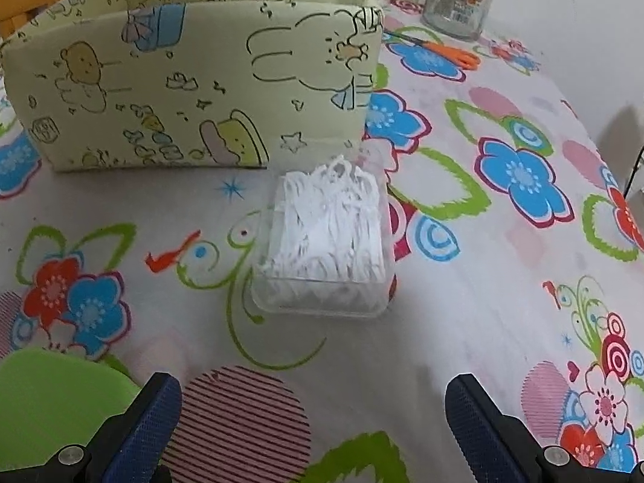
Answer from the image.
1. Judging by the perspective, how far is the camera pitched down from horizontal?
53°.
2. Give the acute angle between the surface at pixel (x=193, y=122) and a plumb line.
2°.
